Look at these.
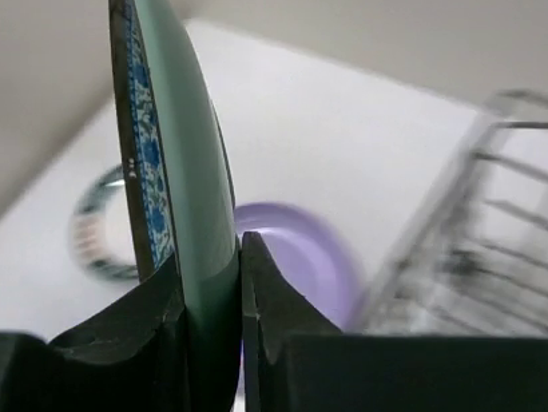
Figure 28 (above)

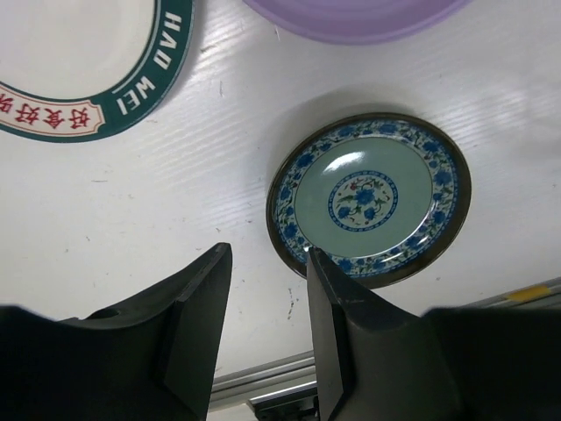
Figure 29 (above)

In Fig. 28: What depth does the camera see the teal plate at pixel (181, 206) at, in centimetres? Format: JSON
{"answer_cm": 10.6}
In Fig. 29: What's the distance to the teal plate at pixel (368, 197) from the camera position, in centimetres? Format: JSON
{"answer_cm": 26.3}
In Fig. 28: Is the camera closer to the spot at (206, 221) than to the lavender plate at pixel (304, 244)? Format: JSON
{"answer": true}
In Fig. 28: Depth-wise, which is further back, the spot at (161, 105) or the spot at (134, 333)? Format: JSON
{"answer": "spot at (161, 105)"}
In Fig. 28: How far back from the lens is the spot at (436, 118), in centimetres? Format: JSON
{"answer_cm": 63.0}
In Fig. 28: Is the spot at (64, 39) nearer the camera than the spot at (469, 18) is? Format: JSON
{"answer": false}
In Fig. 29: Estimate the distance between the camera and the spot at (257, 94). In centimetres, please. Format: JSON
{"answer_cm": 23.1}
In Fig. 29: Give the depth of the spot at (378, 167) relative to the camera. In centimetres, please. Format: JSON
{"answer_cm": 25.1}
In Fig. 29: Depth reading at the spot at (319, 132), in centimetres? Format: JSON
{"answer_cm": 22.1}
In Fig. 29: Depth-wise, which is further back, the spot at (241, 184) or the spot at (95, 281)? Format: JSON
{"answer": "spot at (95, 281)"}
